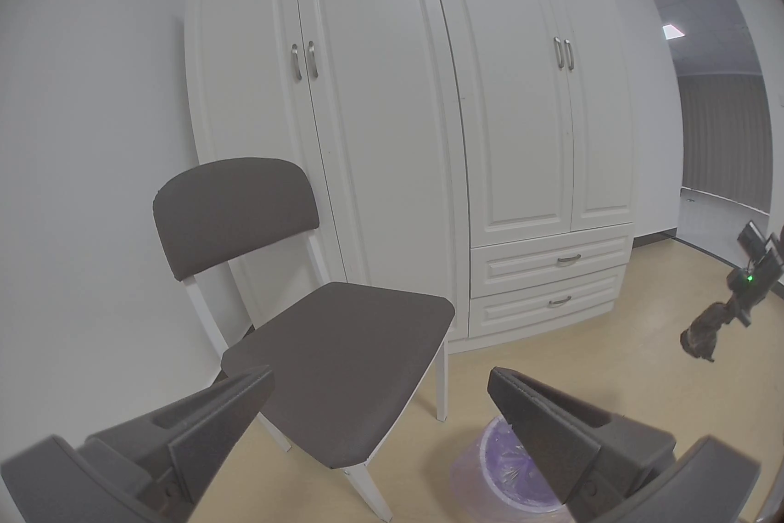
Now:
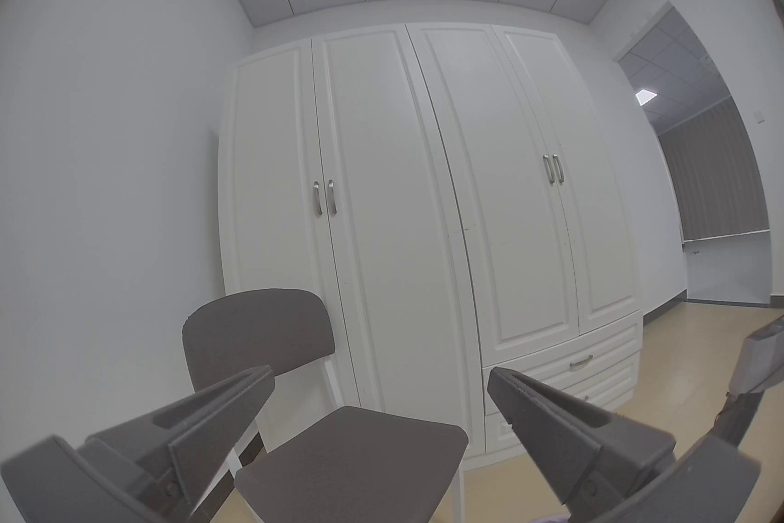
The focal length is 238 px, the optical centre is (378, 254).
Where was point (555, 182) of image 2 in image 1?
[564, 68]
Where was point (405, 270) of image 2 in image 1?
[393, 138]
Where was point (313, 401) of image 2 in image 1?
[299, 277]
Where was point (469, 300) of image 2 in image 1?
[461, 175]
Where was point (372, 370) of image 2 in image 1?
[359, 245]
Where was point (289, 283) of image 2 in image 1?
[268, 157]
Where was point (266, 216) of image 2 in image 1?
[240, 88]
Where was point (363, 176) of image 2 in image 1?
[348, 37]
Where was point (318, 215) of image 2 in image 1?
[297, 80]
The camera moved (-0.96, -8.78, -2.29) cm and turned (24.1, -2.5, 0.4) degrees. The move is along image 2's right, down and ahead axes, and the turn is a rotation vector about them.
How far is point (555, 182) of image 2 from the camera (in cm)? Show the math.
In image 1: (564, 68)
Lens distortion: too large to triangulate
Estimated depth ≈ 70.6 cm
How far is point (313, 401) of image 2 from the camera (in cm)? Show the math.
In image 1: (299, 277)
Lens distortion: too large to triangulate
Estimated depth ≈ 67.9 cm
